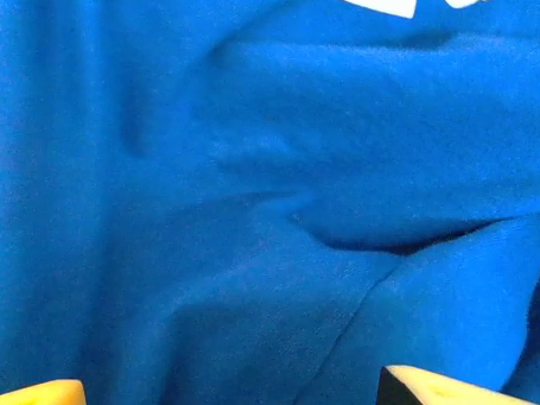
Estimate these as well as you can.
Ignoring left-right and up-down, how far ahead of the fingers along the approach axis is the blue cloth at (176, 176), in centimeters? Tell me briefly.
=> 6.5 centimeters from the fingertips.
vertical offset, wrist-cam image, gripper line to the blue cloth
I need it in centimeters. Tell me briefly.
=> Approximately 2.1 centimeters up.
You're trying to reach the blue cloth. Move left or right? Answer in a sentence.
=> It's left for the blue cloth.
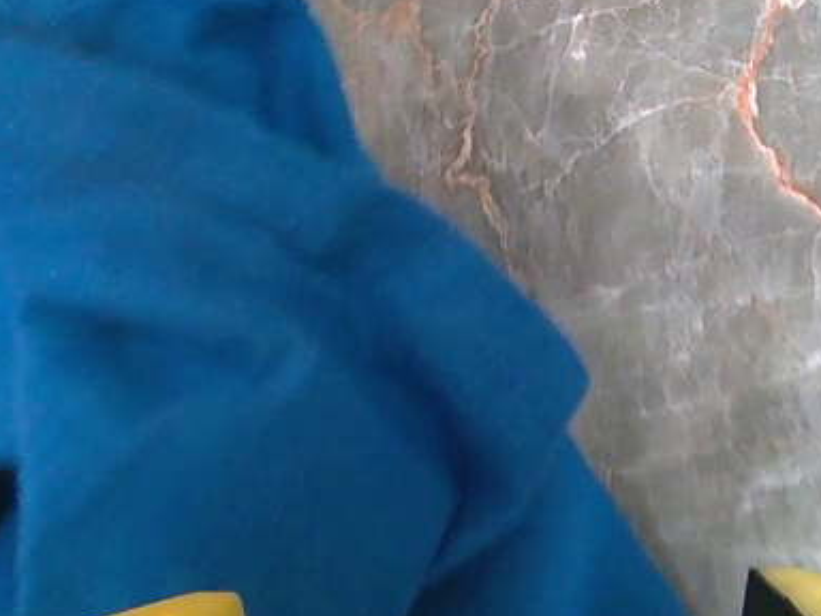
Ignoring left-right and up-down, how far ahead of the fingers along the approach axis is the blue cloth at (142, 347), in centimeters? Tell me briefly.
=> 4.2 centimeters from the fingertips.
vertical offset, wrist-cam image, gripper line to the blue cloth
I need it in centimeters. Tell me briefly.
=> Approximately 1.0 centimeters up.
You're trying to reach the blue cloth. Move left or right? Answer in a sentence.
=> It's left for the blue cloth.
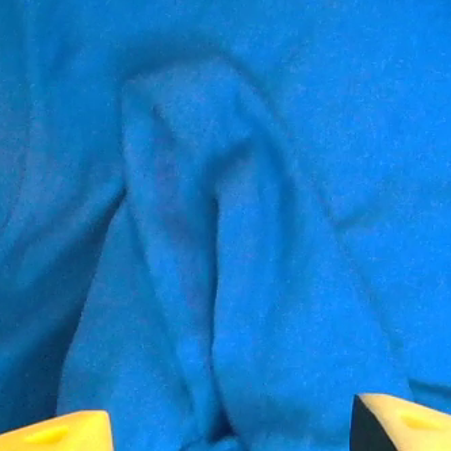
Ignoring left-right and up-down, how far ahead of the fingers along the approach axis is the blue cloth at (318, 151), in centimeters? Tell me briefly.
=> 15.2 centimeters from the fingertips.
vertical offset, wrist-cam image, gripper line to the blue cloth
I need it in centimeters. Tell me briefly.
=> Approximately 0.1 centimeters up.
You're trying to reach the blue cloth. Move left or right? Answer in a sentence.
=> It's right for the blue cloth.
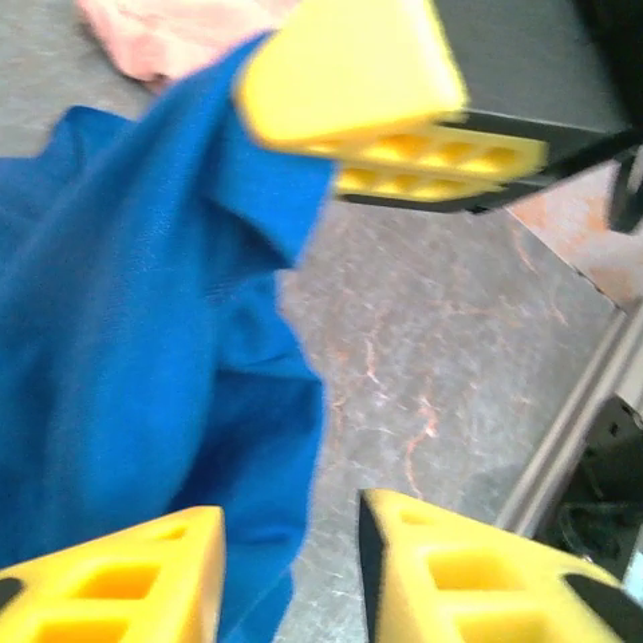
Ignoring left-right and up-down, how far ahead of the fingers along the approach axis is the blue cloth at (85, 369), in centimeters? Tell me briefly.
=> 2.0 centimeters from the fingertips.
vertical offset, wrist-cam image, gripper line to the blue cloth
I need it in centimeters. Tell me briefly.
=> Approximately 1.9 centimeters up.
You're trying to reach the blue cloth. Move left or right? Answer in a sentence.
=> It's left for the blue cloth.
